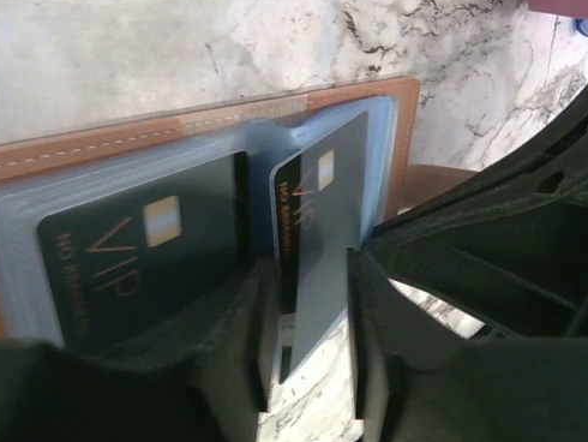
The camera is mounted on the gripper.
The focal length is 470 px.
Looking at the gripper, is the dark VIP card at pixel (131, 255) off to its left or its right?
left

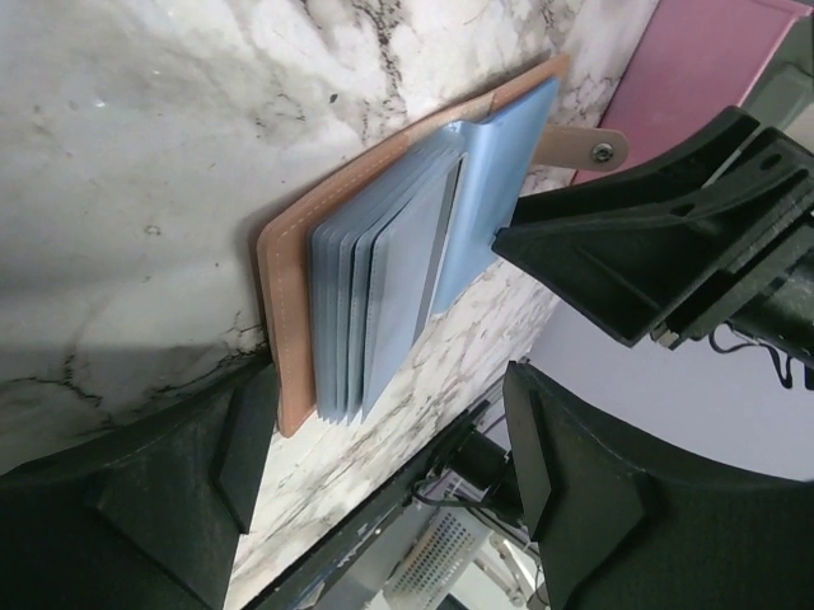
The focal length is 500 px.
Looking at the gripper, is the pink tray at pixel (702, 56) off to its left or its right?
right

